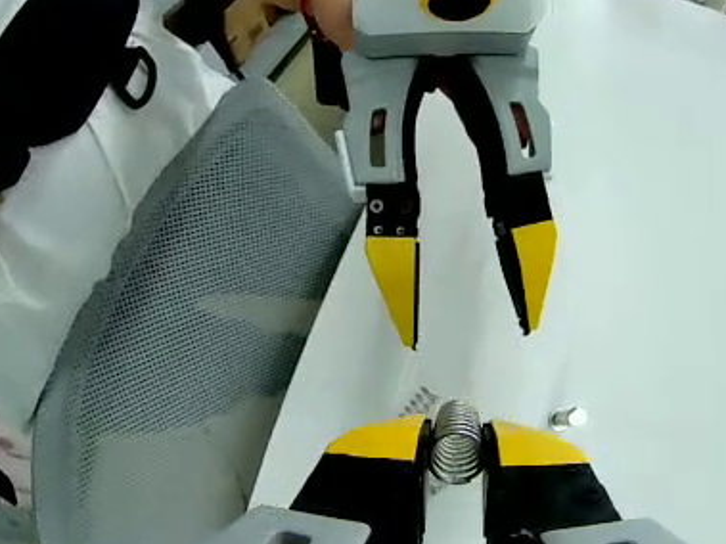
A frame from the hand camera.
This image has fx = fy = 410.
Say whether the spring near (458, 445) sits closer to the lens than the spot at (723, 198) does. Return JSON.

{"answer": true}

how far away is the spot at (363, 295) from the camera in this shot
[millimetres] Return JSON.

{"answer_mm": 328}

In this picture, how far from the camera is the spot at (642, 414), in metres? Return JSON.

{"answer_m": 0.234}

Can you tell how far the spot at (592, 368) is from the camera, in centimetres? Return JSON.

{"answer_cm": 25.8}

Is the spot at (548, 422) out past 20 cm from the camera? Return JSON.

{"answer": true}

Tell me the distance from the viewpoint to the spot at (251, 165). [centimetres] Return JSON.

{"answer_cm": 30.0}

